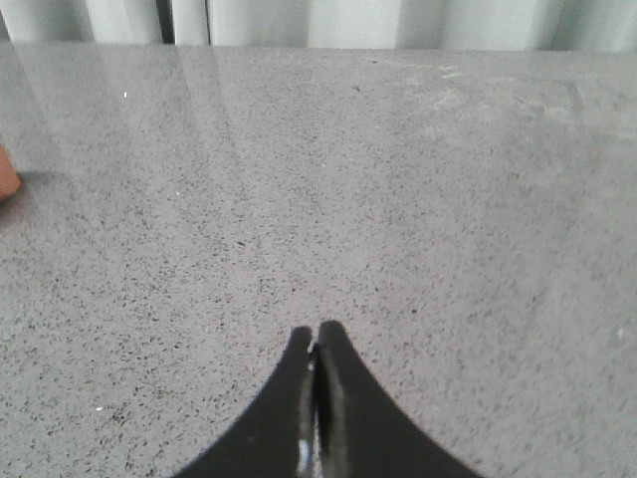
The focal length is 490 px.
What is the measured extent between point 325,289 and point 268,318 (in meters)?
0.04

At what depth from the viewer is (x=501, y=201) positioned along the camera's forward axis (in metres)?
0.37

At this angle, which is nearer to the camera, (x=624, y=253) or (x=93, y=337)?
(x=93, y=337)

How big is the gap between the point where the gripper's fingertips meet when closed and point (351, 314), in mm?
178

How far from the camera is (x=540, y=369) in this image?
0.26 metres

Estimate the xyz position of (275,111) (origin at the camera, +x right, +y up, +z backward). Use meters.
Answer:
(-0.040, 0.116, -0.490)

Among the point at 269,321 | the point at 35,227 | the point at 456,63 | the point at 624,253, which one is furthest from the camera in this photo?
the point at 456,63

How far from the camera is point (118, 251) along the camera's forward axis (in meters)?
0.34

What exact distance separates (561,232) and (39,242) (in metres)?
0.36

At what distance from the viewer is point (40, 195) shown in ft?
1.26

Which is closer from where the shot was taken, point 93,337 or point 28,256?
point 93,337

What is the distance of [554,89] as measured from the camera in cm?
51.9

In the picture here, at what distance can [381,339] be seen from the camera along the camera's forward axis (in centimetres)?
27.9

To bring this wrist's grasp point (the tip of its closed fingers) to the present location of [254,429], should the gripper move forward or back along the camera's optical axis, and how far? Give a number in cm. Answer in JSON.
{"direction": "back", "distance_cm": 4.5}

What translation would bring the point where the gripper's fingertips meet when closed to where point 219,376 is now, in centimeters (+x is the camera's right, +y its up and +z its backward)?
(-5.4, -4.7, -14.4)

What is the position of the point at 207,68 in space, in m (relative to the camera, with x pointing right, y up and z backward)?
(-0.124, 0.183, -0.566)

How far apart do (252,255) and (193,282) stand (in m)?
0.04

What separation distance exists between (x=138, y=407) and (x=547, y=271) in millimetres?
256

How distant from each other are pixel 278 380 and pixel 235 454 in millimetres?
22

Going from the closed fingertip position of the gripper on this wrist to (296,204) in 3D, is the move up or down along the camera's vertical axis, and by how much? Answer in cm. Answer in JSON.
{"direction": "up", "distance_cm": 4.9}

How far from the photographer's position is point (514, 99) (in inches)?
19.77

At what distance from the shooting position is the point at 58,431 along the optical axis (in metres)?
0.24

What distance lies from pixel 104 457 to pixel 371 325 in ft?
0.50

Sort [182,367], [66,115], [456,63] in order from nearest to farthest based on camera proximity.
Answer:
[182,367], [66,115], [456,63]

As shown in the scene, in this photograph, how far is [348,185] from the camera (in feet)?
1.28

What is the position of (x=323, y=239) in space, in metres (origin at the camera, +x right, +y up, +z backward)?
(0.006, -0.008, -0.343)

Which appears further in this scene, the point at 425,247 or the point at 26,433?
the point at 425,247
